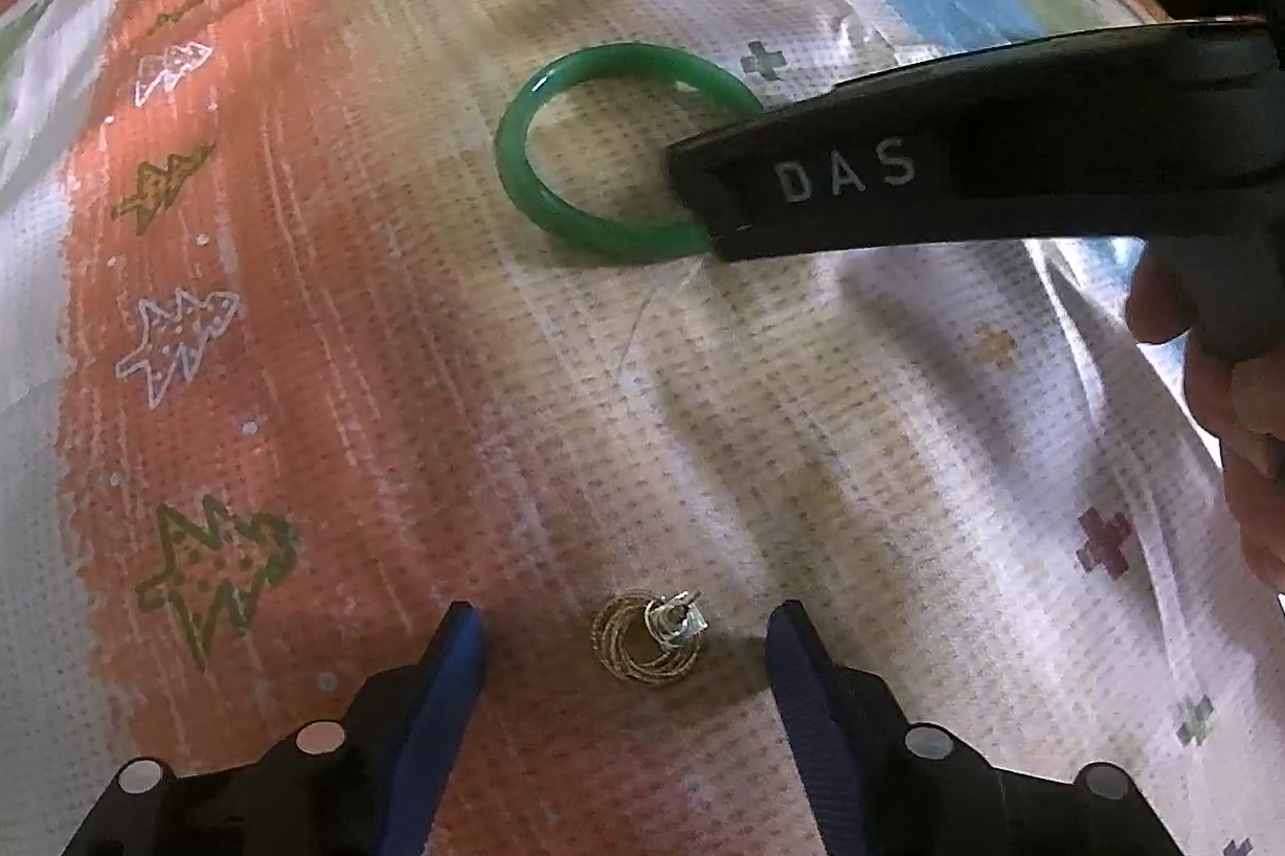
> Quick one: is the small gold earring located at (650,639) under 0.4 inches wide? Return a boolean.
false
